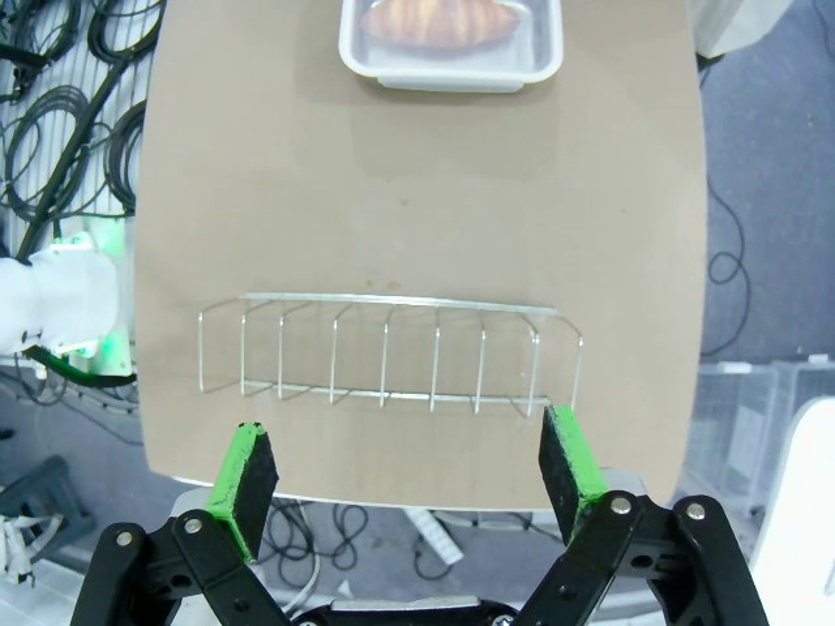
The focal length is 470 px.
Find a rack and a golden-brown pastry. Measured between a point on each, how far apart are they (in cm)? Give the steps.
Rack: at (457, 322), depth ≈ 44.2 cm
Golden-brown pastry: at (441, 25), depth ≈ 37.9 cm
Offset in the image plane ≈ 27.5 cm
Depth offset = 44.2 − 37.9 = 6.3 cm
Straight-line distance = √(offset in the image plane² + depth offset²) = √(27.5² + 6.3²) = 28.2 cm
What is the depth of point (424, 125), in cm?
42.8
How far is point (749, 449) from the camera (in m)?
1.28
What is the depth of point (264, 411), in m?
0.46
